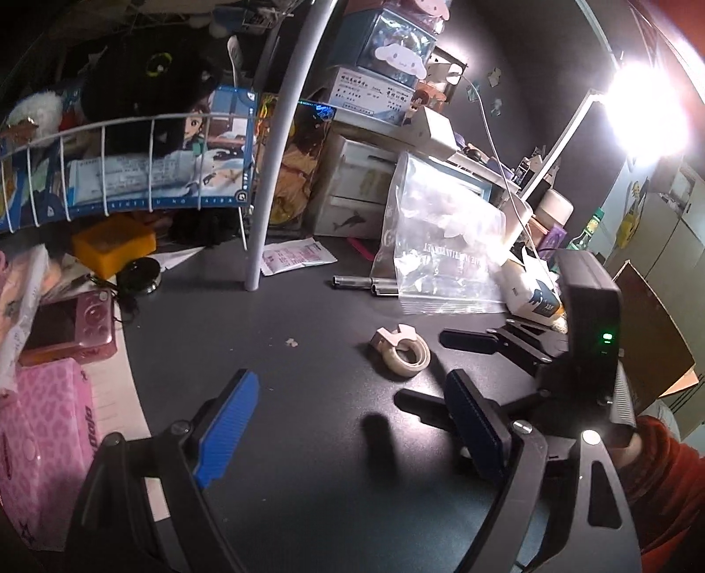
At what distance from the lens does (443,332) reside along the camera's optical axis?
0.771 ft

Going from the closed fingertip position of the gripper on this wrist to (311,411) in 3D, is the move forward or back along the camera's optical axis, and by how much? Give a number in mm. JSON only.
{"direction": "forward", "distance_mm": 37}

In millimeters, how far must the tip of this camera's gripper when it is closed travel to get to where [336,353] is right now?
81

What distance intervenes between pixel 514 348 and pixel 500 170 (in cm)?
28.8

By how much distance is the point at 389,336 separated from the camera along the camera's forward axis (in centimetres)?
21.8

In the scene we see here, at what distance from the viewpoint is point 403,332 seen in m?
0.228

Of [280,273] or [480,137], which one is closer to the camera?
[280,273]

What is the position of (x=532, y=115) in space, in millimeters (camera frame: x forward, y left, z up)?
(446, -453, 458)

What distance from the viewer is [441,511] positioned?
0.439ft

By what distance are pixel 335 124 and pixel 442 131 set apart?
0.389 feet

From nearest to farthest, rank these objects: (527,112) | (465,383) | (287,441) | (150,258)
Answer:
(465,383), (287,441), (150,258), (527,112)

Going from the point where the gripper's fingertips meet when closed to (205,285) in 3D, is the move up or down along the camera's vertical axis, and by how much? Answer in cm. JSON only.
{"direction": "up", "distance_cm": 4.6}

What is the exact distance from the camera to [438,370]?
23.1 centimetres

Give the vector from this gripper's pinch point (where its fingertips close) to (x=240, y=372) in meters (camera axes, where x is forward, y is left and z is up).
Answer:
(-0.022, 0.049, 0.002)

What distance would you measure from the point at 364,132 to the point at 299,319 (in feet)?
0.698

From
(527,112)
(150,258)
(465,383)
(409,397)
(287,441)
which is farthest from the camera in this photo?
(527,112)

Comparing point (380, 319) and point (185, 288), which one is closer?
point (185, 288)

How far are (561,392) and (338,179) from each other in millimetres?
284

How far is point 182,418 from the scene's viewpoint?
0.428 ft

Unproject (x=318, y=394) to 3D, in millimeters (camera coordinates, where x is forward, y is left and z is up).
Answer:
(179, 23, -67)

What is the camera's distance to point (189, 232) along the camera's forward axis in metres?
0.238

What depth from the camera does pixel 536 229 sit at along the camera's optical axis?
540 mm

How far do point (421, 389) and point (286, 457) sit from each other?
122 millimetres

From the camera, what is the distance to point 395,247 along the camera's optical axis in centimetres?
26.5

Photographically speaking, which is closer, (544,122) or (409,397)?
(409,397)

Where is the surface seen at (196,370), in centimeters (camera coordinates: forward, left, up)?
(15.7, 10.6, -4.9)

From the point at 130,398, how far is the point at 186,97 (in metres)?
0.193
